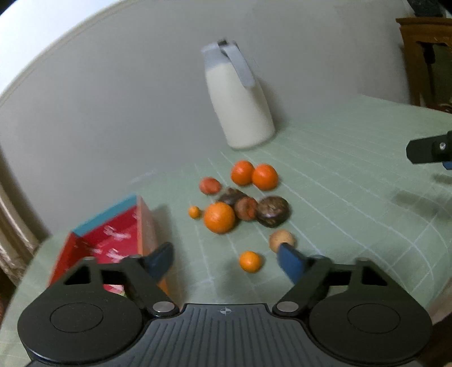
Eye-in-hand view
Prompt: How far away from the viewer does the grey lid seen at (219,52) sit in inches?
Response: 15.0 inches

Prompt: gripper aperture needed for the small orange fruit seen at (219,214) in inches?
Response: 1.6 inches

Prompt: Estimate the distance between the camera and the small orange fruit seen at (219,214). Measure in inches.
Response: 10.0 inches

